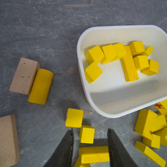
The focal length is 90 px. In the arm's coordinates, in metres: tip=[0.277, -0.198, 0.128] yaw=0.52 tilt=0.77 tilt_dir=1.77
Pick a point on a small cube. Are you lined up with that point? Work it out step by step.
Small cube: at (86, 134)
Where the gripper would land if lowered vertically: (75, 123)
Offset right in the image: about 0.022 m
Offset up in the image: about -0.020 m
Image right, in the arm's axes = (cos(yaw), sin(yaw)) = (cos(0.52), sin(0.52)) = (0.868, 0.497)
Image up, in the arm's axes = (-sin(yaw), cos(yaw)) = (-0.497, 0.868)
Move = offset right * image right + offset up * image up = 0.022 * (0.868, 0.497) + (-0.020) * (-0.497, 0.868) = (0.029, -0.006) m
Target = tip + move = (0.277, -0.198) + (0.029, -0.006) = (0.306, -0.204) m
Length of the move = sqrt(0.029^2 + (-0.006)^2) = 0.030 m
Lined up (within 0.02 m)? 0.030 >= 0.02, so no
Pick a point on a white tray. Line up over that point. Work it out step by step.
White tray: at (127, 26)
Where the gripper would land if lowered vertically: (75, 123)
Offset right in the image: about 0.100 m
Offset up in the image: about 0.185 m
Image right, in the arm's axes = (cos(yaw), sin(yaw)) = (cos(0.52), sin(0.52)) = (0.868, 0.497)
Image up, in the arm's axes = (-sin(yaw), cos(yaw)) = (-0.497, 0.868)
Move = offset right * image right + offset up * image up = 0.100 * (0.868, 0.497) + 0.185 * (-0.497, 0.868) = (-0.005, 0.210) m
Target = tip + move = (0.277, -0.198) + (-0.005, 0.210) = (0.272, 0.012) m
Length of the move = sqrt((-0.005)^2 + 0.210^2) = 0.210 m
Lined up to begin with (within 0.02 m)? 0.210 >= 0.02, so no
